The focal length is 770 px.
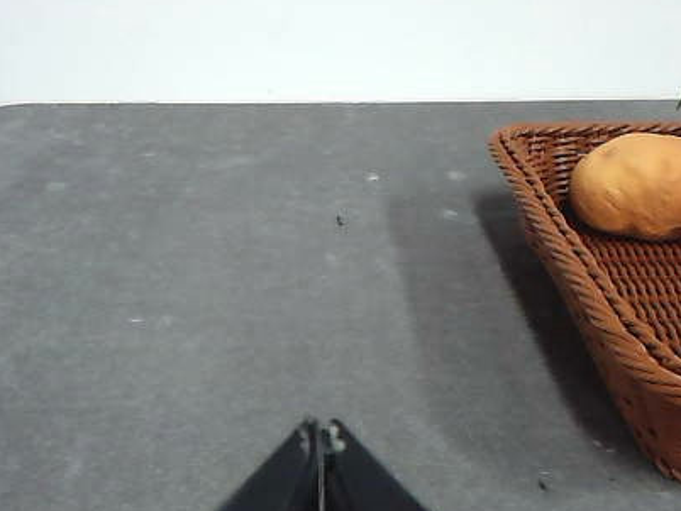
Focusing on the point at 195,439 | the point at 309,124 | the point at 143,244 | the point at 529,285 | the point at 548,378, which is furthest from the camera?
the point at 309,124

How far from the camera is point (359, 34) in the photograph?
2.387 ft

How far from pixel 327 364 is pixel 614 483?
135mm

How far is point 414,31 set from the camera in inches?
28.73

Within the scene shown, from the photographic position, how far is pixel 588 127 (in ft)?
1.629

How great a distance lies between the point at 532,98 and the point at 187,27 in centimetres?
33.8

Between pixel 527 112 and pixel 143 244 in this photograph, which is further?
pixel 527 112

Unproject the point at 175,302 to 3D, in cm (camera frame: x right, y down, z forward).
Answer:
(-8.9, 2.5, 41.2)

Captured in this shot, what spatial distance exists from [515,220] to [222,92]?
349mm

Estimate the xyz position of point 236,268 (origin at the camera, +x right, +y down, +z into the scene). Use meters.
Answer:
(-0.061, 0.007, 0.448)

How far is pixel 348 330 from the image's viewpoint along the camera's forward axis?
391mm

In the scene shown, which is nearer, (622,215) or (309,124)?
(622,215)

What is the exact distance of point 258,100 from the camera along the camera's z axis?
2.452 feet

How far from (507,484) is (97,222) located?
32.0cm

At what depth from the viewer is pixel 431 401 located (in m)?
0.341

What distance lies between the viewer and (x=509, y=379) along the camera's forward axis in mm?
357

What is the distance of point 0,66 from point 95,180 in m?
0.232

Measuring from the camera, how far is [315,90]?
747mm

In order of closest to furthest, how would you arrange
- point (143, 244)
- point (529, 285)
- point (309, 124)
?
point (529, 285)
point (143, 244)
point (309, 124)

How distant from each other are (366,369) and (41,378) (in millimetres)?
150

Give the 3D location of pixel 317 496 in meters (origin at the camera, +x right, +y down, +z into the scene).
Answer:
(-0.003, 0.036, 0.113)

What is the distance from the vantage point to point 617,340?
11.16 inches

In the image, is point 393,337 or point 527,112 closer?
point 393,337
